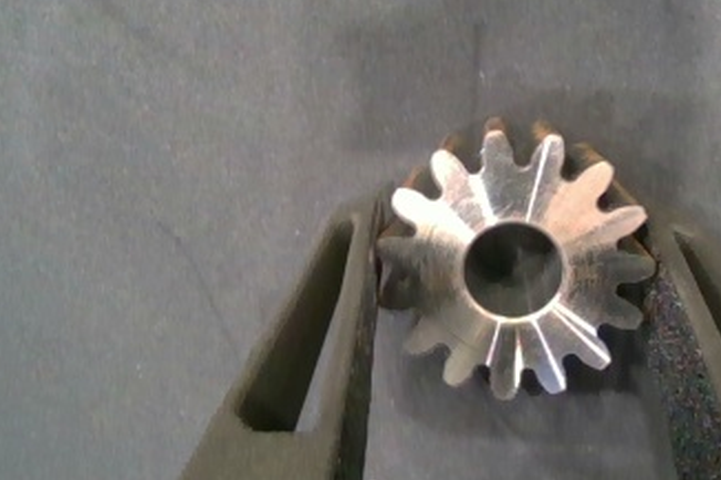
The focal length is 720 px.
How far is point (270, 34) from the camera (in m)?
0.13
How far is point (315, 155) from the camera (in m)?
0.13
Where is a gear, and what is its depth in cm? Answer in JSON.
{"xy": [514, 257], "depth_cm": 11.9}
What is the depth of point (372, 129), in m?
0.13
